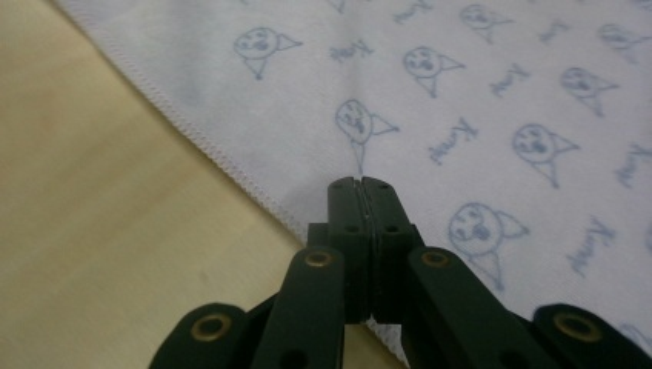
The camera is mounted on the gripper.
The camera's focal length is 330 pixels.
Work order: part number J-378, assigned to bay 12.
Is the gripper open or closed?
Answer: Closed
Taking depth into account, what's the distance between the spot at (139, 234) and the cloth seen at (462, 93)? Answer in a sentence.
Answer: I get 6.6 inches.
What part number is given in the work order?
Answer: J-378
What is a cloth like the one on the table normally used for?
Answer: Wiping or drying things
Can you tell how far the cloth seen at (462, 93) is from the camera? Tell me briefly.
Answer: Around 7.1 inches.
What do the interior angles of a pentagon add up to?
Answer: The interior angles of a pentagon add up to 540 degrees.
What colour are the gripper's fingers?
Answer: Black
